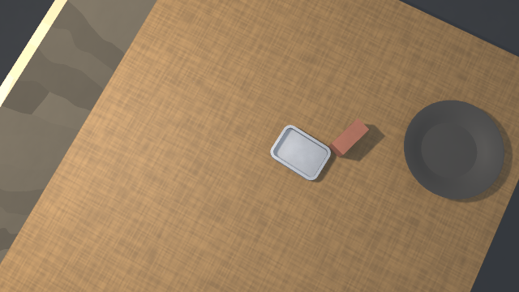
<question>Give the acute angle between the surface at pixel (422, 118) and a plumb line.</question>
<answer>60 deg</answer>
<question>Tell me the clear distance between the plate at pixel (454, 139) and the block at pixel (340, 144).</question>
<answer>75 millimetres</answer>
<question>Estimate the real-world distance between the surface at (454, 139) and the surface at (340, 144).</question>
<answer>243 millimetres</answer>
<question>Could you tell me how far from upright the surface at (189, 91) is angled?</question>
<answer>90 deg</answer>
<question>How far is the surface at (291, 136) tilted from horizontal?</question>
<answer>0 deg</answer>
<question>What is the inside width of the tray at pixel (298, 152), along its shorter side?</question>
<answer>65 millimetres</answer>
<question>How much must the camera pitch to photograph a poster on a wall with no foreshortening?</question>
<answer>82 deg</answer>
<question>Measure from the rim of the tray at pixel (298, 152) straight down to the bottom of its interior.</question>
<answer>11 millimetres</answer>
